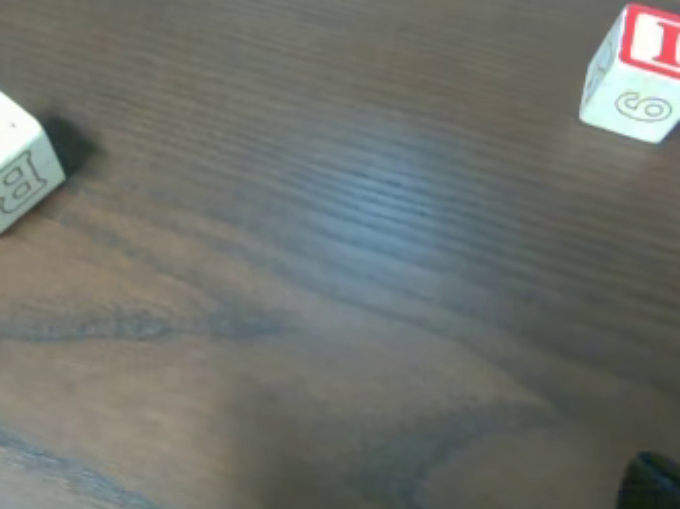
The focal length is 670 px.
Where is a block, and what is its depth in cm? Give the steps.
Position in the image: (652, 62)
Opposite edges: (632, 136), (666, 13)
Span in pixels = sqrt((666 - 632)^2 + (136 - 13)^2) = 128 px
Real span: about 4.1 cm
Depth = focal length * real span / span in pixels = 670 * 4.1 / 128 = 21.5 cm
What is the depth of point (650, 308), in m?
0.205
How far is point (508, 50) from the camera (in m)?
0.252
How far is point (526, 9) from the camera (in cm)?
26.3
